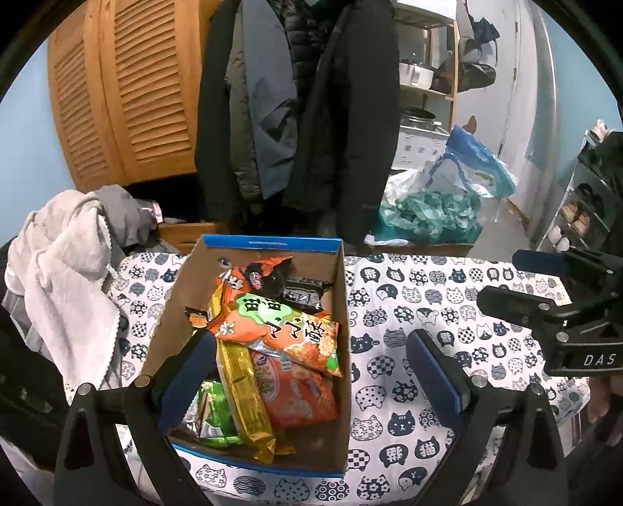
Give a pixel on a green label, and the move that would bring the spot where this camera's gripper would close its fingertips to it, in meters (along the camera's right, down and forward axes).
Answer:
(257, 307), offset (-0.052, 0.011, 0.104)

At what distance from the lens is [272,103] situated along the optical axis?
474 mm

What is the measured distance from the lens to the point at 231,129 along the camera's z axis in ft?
1.622

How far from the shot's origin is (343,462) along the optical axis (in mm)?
160

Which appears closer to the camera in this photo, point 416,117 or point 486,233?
point 416,117

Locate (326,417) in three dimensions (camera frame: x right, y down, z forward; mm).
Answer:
(18, 169, 221)

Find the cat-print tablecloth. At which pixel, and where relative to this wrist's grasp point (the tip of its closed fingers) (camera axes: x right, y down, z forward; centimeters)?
[409, 311], offset (17.1, 5.0, 24.9)

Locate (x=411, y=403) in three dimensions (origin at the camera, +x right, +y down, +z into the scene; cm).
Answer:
(14.0, 19.5, 26.6)

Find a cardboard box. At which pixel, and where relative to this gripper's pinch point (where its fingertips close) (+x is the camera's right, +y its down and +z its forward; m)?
(272, 241), offset (-0.057, -0.065, 0.227)

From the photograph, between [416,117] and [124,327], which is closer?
[124,327]

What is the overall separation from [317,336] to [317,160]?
0.518 meters

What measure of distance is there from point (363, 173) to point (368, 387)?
424mm

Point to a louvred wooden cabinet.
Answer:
(129, 90)

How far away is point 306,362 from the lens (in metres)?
0.234

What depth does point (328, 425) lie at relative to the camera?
25.9 centimetres

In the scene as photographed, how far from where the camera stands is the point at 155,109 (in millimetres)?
492

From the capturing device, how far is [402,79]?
0.601 meters

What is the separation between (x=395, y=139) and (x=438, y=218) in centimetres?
21.1

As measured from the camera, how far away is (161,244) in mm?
832

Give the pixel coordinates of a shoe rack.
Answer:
[580,217]

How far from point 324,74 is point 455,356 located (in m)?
0.670

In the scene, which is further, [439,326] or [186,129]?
[186,129]
